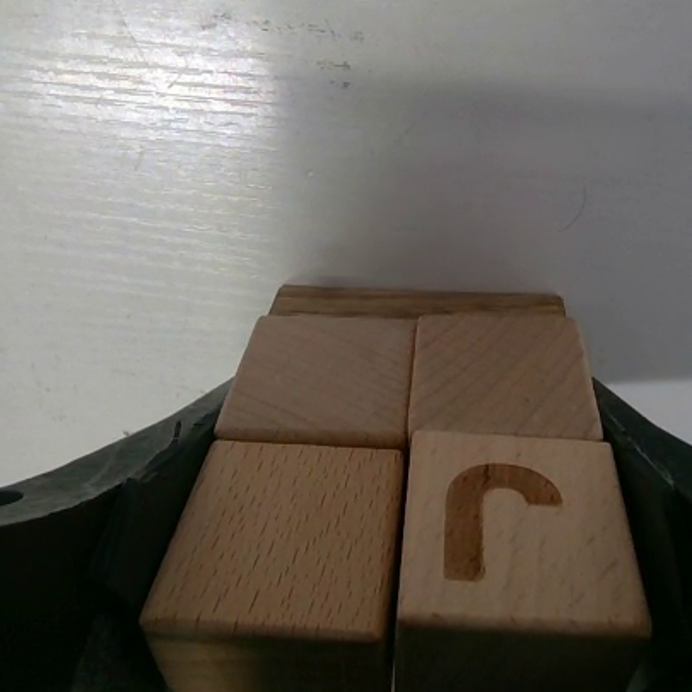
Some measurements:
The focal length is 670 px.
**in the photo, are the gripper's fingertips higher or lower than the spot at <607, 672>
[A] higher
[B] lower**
A

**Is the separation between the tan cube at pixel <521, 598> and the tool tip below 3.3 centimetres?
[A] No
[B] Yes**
A

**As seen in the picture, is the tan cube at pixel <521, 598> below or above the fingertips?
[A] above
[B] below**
B

